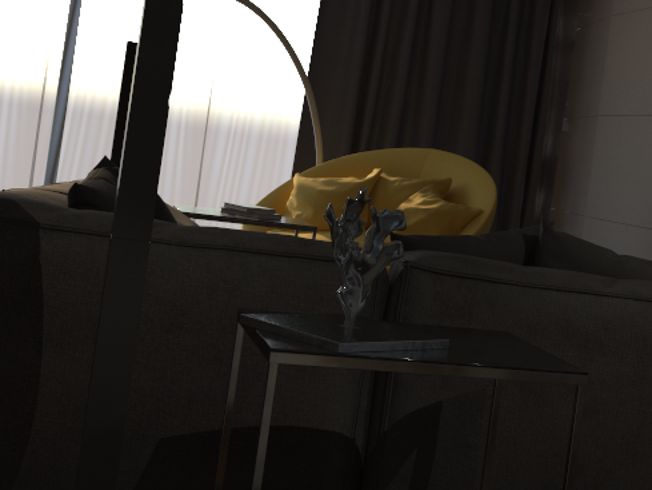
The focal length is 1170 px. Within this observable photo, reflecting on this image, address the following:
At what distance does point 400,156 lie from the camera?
7242mm

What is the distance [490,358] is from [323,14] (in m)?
6.32

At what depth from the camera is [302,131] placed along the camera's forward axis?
829cm

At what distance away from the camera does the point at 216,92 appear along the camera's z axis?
847 centimetres

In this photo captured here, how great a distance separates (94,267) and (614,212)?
5295 mm

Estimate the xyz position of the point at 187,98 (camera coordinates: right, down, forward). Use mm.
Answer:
(-965, -1038, 8444)

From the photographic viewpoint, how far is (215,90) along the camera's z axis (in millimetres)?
8456

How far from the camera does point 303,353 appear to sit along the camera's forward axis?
2.08 metres

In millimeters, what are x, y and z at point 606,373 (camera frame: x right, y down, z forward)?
(657, 305, 2738)

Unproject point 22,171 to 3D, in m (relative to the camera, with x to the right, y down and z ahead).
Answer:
(-1.99, -0.50, 8.18)

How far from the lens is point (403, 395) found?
2.75 meters

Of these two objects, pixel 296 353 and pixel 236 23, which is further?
pixel 236 23

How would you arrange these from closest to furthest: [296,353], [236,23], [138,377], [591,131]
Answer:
[296,353] < [138,377] < [591,131] < [236,23]

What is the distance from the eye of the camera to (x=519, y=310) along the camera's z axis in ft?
9.02

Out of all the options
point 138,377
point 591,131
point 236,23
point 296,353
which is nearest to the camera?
point 296,353

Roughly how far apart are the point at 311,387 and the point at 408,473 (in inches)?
11.9

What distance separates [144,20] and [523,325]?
3.64 ft

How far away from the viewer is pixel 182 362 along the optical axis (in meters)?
2.70

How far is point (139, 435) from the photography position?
8.88 ft

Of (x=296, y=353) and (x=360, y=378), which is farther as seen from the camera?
(x=360, y=378)

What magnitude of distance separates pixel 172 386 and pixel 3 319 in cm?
39

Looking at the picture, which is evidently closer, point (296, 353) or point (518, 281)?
point (296, 353)

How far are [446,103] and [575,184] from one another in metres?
1.18
